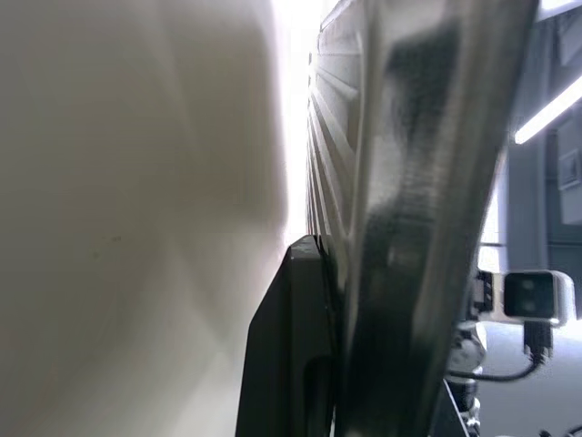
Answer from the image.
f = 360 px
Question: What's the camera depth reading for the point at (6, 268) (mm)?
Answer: About 63 mm from the camera.

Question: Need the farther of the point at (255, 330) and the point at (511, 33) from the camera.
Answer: My answer is the point at (255, 330).

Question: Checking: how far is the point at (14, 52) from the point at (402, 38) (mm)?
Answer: Roughly 63 mm in a straight line.

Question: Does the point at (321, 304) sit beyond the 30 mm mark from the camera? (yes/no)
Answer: Yes

